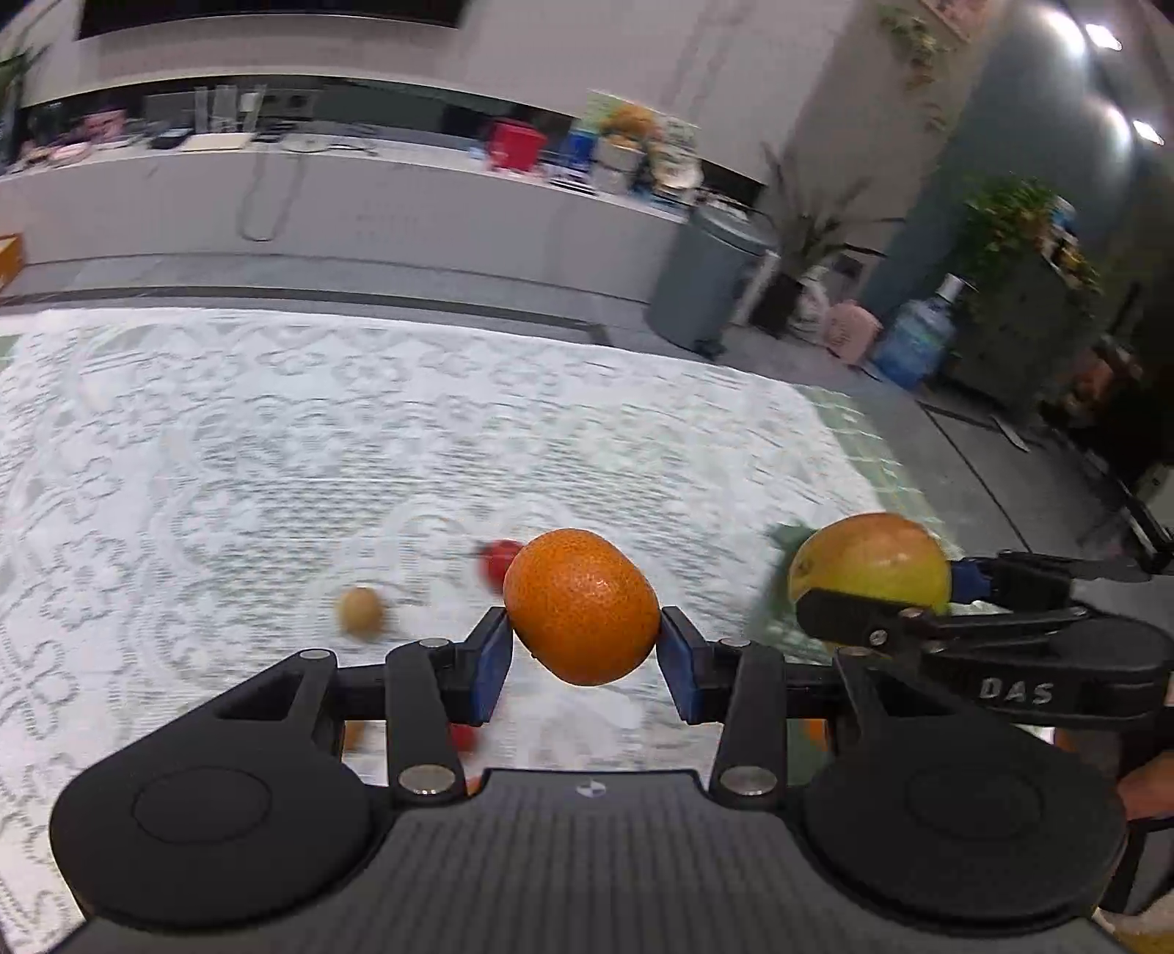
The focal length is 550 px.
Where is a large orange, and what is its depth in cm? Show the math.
Position in the image: (580, 604)
Edge pixels: (522, 549), (639, 665)
Span in pixels = √((639 - 522)² + (665 - 549)²) = 165 px
True span ≈ 4.4 cm
Depth = focal length · true span / span in pixels = 550 · 4.4 / 165 = 14.7 cm
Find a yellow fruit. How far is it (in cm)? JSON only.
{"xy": [870, 555], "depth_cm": 19.0}
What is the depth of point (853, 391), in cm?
189.3
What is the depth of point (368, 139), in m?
1.269
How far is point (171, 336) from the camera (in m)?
0.362
